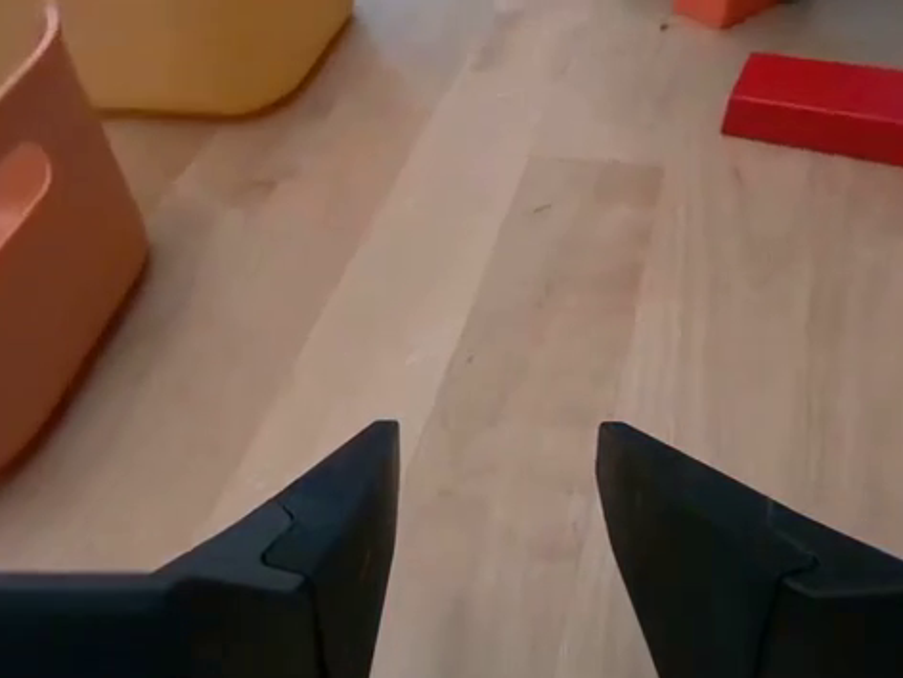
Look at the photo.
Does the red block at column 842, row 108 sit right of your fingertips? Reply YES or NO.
YES
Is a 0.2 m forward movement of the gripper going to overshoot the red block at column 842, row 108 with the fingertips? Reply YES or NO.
YES
